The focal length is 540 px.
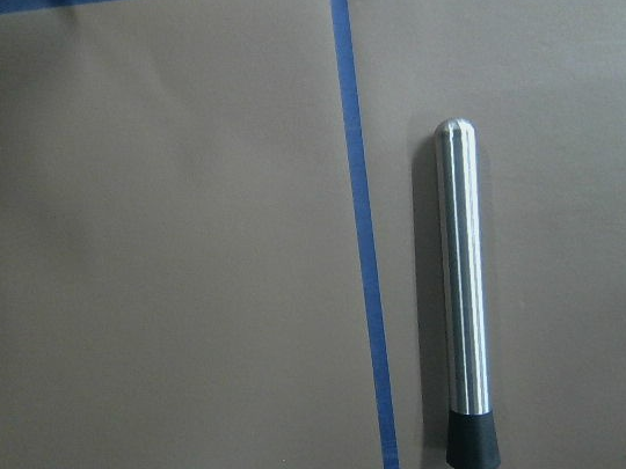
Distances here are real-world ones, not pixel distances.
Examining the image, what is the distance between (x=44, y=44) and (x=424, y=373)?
0.986ft

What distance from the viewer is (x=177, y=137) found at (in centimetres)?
32.0

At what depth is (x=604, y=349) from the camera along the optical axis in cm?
34.1

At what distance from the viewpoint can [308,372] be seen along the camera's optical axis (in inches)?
13.20

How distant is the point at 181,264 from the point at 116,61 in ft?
0.407

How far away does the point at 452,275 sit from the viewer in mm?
322

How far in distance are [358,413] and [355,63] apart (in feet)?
0.708

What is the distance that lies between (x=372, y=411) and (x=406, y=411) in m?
0.021

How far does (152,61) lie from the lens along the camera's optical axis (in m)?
0.316

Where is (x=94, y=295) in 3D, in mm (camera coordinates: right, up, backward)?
(-132, -37, -326)

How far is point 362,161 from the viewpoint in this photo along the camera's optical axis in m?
0.325

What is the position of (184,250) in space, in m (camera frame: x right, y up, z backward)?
(-0.077, -0.010, -0.326)

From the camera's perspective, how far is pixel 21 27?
0.311m

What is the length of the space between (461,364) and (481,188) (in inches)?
4.24

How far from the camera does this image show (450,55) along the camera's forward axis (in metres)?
0.322

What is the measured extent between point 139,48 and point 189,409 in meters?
0.219

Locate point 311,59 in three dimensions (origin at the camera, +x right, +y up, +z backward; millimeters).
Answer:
(-1, 103, -319)

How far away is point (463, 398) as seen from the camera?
0.325 m
